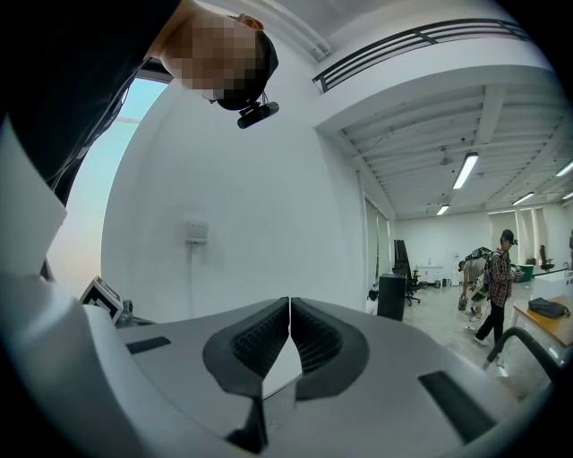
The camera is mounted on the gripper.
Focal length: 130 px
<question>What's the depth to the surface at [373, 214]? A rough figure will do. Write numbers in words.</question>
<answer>Three hundred two centimetres.</answer>
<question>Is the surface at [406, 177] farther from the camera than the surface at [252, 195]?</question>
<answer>Yes.</answer>
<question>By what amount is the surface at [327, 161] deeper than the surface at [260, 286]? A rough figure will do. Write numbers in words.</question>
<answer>Fifty-eight centimetres.</answer>
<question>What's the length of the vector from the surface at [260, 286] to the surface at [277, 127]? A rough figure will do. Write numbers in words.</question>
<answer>One hundred four centimetres.</answer>
